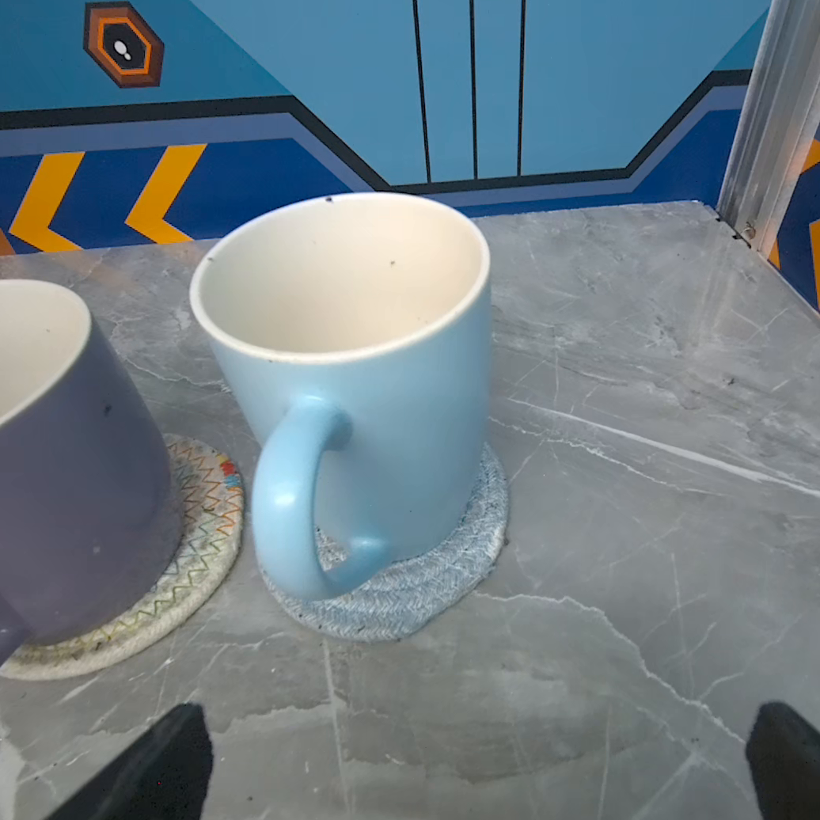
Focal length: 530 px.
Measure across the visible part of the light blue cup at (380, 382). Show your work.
Actual span ≈ 6.9 cm
Edges: (246, 418), (490, 353)
Span in the image = √((490 − 246)² + (418 − 353)²) = 253 px
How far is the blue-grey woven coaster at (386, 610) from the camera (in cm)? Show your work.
Actual span ≈ 8.8 cm
Edges: (302, 623), (508, 506)
Span in the image = √((508 − 302)² + (623 − 506)²) = 237 px
Distance from the camera = focal length × actual span / span in the image = 530 × 8.8 / 237 = 19.7 cm
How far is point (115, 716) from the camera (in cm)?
17.6
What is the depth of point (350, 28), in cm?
35.3
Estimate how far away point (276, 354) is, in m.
0.123
